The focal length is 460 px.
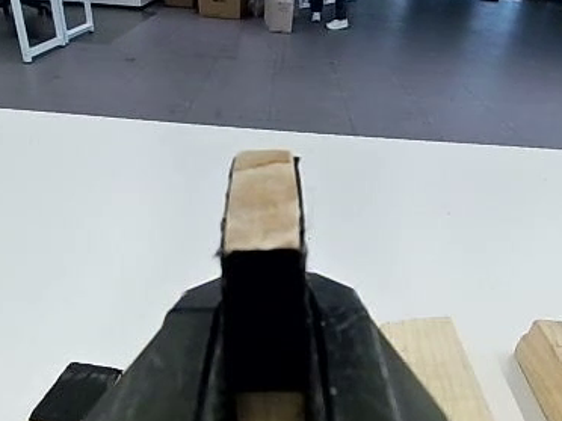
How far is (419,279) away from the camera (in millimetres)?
267

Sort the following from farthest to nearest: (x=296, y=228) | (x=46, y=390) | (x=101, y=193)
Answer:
(x=101, y=193) → (x=46, y=390) → (x=296, y=228)

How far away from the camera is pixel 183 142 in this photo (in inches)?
16.05

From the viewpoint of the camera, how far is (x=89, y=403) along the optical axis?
17.3 centimetres

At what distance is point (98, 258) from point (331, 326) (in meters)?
0.229

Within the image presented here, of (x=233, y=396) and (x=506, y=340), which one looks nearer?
(x=233, y=396)

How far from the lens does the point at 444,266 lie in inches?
10.98

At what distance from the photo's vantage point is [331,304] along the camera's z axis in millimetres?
79

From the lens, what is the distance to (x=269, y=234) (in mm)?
66

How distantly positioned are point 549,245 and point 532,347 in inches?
5.10

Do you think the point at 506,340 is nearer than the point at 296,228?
No

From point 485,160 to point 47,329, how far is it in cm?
36.3

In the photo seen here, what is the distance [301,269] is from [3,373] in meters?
0.195

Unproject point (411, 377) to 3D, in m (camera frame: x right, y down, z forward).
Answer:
(0.019, 0.024, 0.064)

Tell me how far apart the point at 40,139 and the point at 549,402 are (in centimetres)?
40.9

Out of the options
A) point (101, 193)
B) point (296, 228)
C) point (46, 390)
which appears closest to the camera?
point (296, 228)

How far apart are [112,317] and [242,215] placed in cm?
18.7

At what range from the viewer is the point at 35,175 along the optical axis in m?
0.349

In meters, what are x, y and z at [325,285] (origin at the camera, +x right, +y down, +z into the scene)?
(0.008, 0.014, 0.084)

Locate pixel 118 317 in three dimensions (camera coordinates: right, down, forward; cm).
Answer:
(-8.3, 5.5, 23.0)

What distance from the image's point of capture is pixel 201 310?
3.12 inches

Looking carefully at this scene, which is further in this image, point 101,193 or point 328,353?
point 101,193

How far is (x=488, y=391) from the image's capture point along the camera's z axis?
7.87 inches
